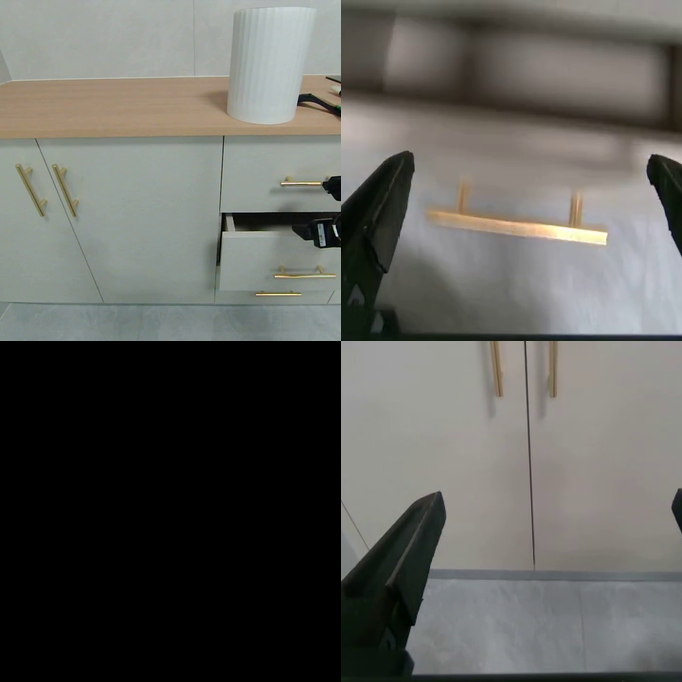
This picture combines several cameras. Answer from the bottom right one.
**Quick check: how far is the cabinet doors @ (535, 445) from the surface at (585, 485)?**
The cabinet doors @ (535, 445) and the surface at (585, 485) are 12.6 cm apart.

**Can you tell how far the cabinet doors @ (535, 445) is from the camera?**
The cabinet doors @ (535, 445) lie at roughly 54.1 cm from the camera.

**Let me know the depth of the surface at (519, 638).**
The scene depth at the surface at (519, 638) is 75.5 cm.

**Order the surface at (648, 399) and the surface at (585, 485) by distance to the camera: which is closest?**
Comparing how far the surface at (648, 399) and the surface at (585, 485) are from the camera, the nearer is the surface at (648, 399).

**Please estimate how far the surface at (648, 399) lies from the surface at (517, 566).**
The real-world distance between the surface at (648, 399) and the surface at (517, 566) is approximately 46.7 cm.

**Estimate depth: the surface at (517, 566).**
By my estimate, the surface at (517, 566) is 75.7 cm from the camera.

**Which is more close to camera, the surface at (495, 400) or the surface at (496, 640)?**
Of the surface at (495, 400) and the surface at (496, 640), nearest the camera position is the surface at (495, 400).

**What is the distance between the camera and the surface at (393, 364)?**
The range from the camera to the surface at (393, 364) is 48.2 cm.

